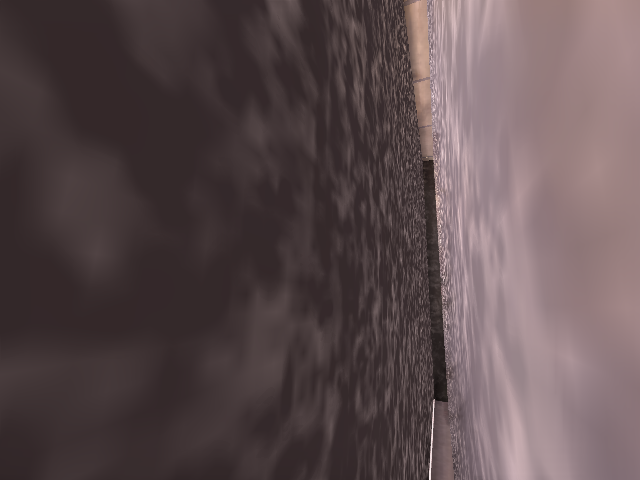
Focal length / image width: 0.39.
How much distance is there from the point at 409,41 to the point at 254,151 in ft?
6.817

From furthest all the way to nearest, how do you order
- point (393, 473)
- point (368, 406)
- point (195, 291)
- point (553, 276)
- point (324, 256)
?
1. point (393, 473)
2. point (368, 406)
3. point (324, 256)
4. point (195, 291)
5. point (553, 276)

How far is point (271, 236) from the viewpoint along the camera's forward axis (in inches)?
6.70

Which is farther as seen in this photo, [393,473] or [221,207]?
[393,473]

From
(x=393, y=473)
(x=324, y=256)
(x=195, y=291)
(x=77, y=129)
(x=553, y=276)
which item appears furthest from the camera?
(x=393, y=473)

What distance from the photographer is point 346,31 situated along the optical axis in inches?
14.21

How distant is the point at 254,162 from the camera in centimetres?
15.8

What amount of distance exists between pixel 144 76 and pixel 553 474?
175mm

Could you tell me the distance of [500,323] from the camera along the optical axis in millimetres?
114

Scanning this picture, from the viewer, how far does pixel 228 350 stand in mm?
131

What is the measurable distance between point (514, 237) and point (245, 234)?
121 mm

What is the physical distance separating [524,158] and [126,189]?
0.124 meters

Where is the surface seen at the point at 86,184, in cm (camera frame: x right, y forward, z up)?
(-7.1, 8.1, 1.7)

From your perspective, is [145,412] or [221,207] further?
[221,207]

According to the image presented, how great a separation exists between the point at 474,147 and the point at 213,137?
0.475 feet

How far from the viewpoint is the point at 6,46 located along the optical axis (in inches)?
2.63

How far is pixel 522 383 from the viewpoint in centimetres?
8.7

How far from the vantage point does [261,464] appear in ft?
0.490

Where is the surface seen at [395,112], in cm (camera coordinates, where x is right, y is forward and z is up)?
(24.1, 84.5, 40.6)

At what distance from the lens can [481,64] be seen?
122 mm

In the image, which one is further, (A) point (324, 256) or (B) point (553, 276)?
(A) point (324, 256)

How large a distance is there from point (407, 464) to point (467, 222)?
2.487ft

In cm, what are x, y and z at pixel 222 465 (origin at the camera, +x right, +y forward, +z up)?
(-4.5, 12.3, -10.5)
